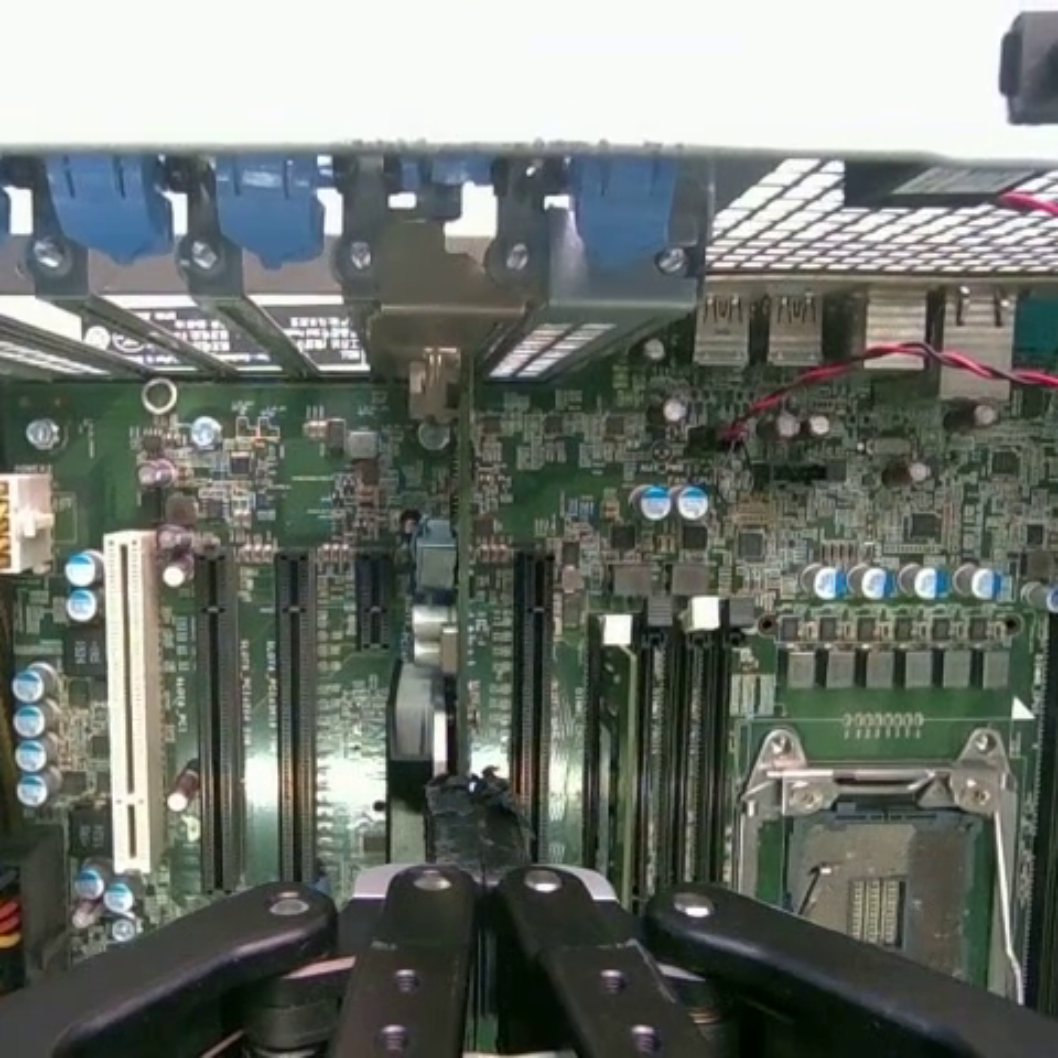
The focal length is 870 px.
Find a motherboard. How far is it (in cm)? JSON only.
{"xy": [739, 644], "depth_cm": 22.1}
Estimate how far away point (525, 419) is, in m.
0.223
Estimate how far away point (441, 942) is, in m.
0.093
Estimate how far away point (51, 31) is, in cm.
7.1
